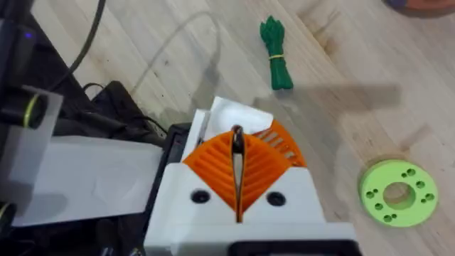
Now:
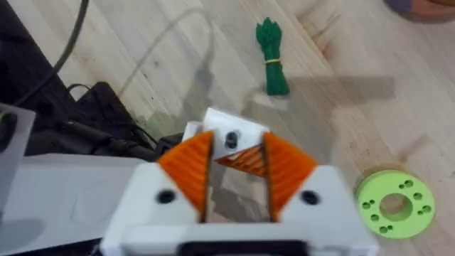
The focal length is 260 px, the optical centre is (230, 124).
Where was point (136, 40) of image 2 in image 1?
[148, 41]
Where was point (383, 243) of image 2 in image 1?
[386, 232]
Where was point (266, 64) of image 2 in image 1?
[271, 59]
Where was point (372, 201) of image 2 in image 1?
[375, 190]
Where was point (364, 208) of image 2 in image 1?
[368, 197]
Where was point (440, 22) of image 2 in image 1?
[436, 16]
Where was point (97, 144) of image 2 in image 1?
[114, 131]
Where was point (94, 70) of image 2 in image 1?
[108, 70]
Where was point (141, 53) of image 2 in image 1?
[152, 53]
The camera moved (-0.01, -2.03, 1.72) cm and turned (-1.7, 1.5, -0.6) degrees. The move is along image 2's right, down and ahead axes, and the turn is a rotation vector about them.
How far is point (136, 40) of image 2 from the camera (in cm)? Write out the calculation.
In image 1: (148, 41)
Lens distortion: small
Corrected for the turn = (148, 41) rotated by (1.7, -1.5, 0.6) degrees = (141, 31)
Parallax in y = 31 − 40 = -9 px, too small to triangulate
Depth by eye ≈ 40.3 cm
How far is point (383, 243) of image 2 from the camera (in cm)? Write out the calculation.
In image 1: (386, 232)
Lens distortion: small
Corrected for the turn = (386, 232) rotated by (1.7, -1.5, 0.6) degrees = (374, 223)
Parallax in y = 223 − 243 = -20 px
Pixels from centre = 223 − 124 = 99 px
Depth = (focal length × move down − pixels from centre × move ahead) ÷ parallax = (260 × (-2.03) − 99 × 1.72) ÷ (-20) = (-527.8 − 170.28) ÷ (-20) = -698.08 ÷ (-20) = 34.9 cm
